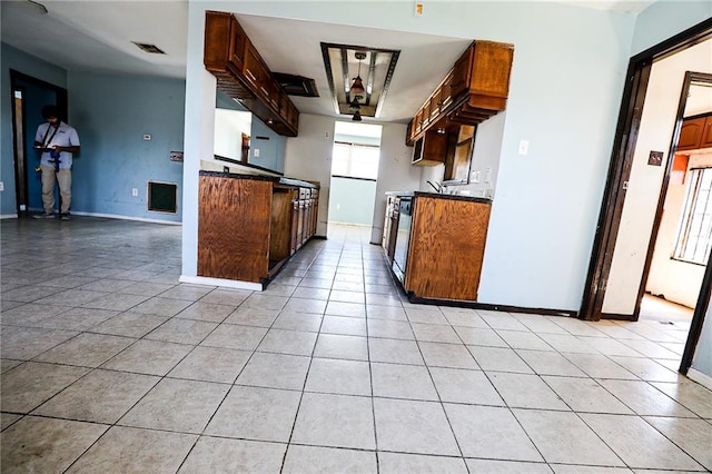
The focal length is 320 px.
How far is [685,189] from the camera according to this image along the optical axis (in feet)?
11.8

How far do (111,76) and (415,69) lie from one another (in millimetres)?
5298

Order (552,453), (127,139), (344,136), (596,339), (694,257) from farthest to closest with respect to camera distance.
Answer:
(344,136)
(127,139)
(694,257)
(596,339)
(552,453)

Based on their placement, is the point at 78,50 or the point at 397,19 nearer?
the point at 397,19

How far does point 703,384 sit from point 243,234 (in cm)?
302

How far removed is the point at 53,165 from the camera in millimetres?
4785

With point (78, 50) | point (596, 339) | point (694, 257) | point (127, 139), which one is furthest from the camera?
point (127, 139)

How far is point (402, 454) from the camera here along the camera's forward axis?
1.05 meters

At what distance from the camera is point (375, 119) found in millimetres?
5406

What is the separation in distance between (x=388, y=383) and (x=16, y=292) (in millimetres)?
2439

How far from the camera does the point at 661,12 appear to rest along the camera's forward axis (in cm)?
221

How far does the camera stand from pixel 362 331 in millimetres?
2008

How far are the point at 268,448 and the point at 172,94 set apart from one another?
6.13 m

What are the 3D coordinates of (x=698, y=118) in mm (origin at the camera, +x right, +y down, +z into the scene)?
(3547, -1228, 3314)

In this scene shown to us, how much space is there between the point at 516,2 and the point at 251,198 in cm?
247

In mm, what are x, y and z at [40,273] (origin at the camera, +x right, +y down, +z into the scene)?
(-2438, 279, 2471)

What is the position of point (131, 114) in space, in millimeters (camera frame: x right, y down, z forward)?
(-3835, -2103, 5469)

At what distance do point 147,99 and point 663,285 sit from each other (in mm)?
7873

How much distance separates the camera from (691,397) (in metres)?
1.60

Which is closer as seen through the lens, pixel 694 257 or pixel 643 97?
pixel 643 97

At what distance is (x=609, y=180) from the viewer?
8.31ft

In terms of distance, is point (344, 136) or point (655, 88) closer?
point (655, 88)

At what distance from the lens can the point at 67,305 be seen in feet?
6.39
